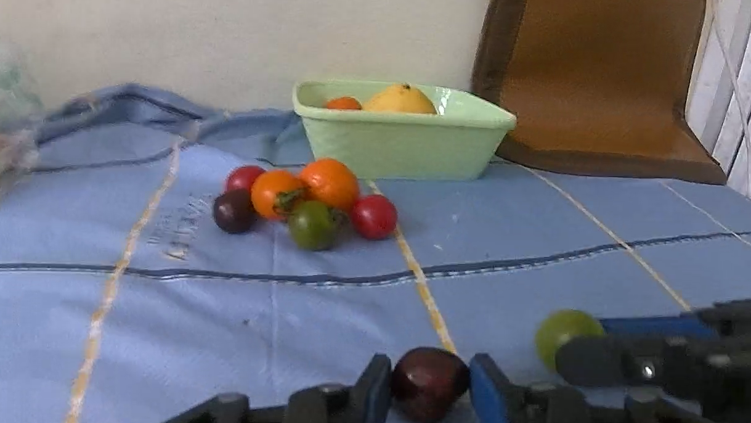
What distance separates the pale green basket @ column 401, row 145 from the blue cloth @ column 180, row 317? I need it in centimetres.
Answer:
20.0 cm
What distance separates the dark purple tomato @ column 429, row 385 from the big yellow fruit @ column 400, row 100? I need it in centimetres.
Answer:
26.7 cm
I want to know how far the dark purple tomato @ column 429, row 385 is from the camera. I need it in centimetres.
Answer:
14.2 cm
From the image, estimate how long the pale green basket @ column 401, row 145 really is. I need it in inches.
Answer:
5.9 in
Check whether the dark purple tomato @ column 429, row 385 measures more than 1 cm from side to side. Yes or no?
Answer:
Yes
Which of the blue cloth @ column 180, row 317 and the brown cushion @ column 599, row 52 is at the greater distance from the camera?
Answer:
The brown cushion
